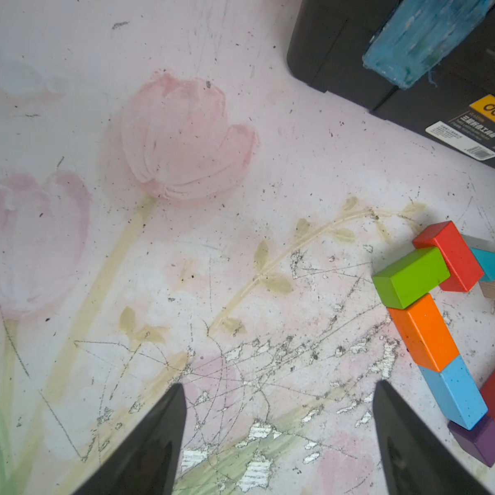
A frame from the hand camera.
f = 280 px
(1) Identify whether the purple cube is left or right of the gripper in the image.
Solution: right
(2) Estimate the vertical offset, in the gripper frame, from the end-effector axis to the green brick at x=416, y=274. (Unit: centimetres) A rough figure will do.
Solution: down by 5
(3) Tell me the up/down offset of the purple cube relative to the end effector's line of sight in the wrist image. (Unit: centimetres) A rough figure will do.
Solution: down by 17
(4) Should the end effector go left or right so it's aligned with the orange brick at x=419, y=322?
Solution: right
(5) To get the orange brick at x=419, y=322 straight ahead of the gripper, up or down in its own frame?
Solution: down
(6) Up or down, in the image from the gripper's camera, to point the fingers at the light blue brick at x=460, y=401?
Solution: down
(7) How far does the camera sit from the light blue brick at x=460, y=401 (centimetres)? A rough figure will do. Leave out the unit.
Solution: 25
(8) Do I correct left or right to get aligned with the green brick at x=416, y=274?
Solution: right
